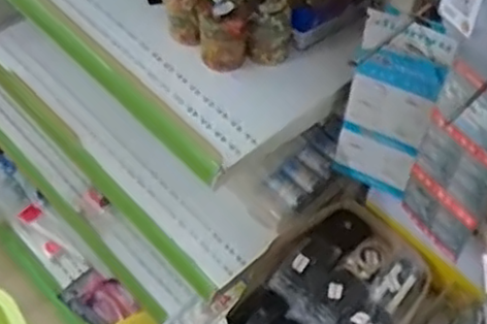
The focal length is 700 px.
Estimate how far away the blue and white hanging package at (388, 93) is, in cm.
83.8
